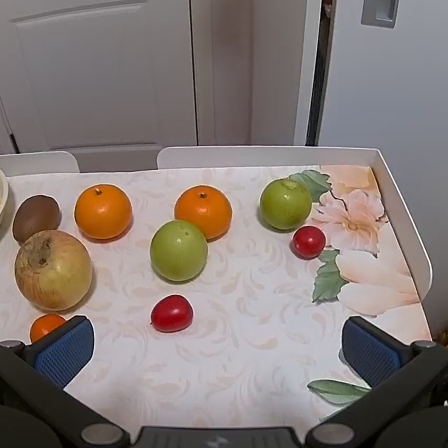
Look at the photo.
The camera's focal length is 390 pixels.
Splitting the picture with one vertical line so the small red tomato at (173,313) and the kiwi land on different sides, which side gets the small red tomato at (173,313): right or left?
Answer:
right
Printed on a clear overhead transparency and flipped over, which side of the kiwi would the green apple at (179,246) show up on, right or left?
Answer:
left
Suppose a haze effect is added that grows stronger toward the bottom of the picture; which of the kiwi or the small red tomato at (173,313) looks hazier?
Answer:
the small red tomato
